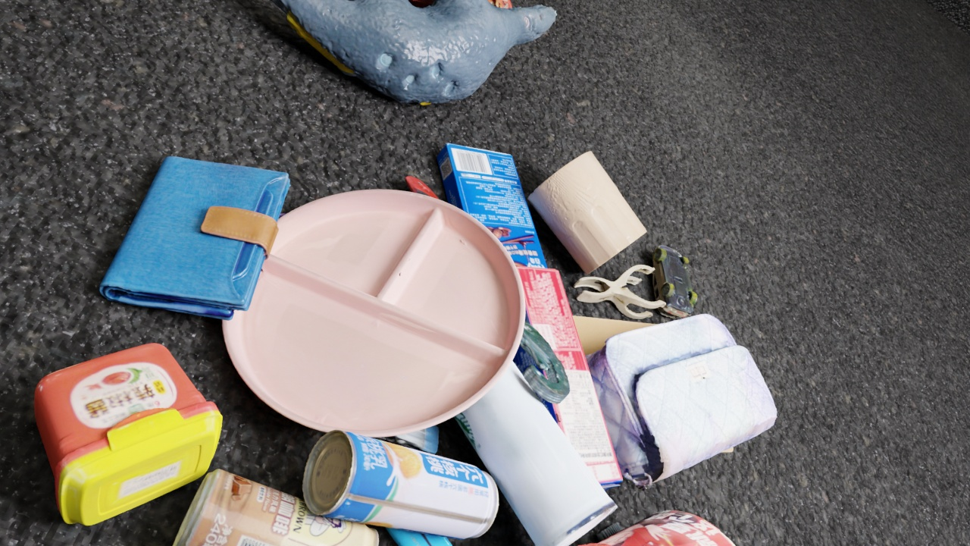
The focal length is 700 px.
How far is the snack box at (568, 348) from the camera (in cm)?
62.3
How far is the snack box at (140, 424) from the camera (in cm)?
42.6
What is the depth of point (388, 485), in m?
0.448
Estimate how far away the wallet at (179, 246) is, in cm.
52.5
